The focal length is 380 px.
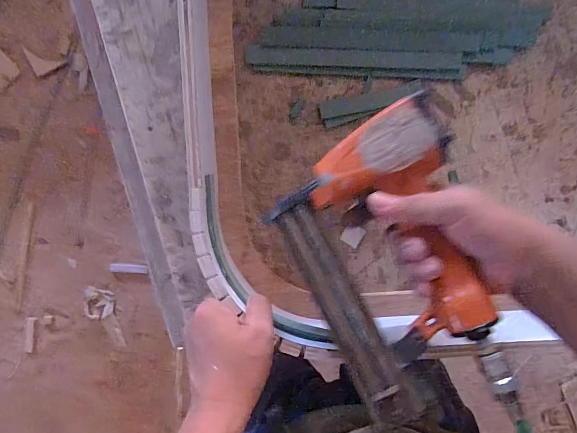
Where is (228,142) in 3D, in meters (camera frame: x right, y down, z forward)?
(-0.070, -0.087, 0.445)

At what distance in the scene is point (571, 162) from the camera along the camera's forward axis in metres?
0.45

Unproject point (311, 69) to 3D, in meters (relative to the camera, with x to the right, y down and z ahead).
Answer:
(0.028, -0.174, 0.448)

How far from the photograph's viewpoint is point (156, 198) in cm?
45.2

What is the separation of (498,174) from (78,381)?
139.6 cm

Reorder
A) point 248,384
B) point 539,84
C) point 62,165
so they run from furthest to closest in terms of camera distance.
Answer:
1. point 62,165
2. point 539,84
3. point 248,384

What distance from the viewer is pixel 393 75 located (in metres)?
0.45

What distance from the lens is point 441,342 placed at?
0.31 m

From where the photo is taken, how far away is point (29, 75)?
3.826 ft

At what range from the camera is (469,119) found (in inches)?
17.62

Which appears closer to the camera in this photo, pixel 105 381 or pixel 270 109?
pixel 270 109

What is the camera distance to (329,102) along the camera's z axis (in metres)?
0.45

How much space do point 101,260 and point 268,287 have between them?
0.98m

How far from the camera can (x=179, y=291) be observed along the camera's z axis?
0.47 meters

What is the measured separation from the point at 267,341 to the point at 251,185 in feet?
0.63

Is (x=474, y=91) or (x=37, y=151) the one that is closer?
(x=474, y=91)

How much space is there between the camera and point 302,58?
1.462 ft

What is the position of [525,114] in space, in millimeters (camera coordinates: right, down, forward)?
(279, -120, 447)

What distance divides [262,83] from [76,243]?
1.04 m

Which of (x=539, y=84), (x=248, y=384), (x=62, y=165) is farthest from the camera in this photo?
(x=62, y=165)

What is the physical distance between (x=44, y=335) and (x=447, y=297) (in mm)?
1359

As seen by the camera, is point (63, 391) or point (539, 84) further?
point (63, 391)

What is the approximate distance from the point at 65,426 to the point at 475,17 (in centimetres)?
157.2
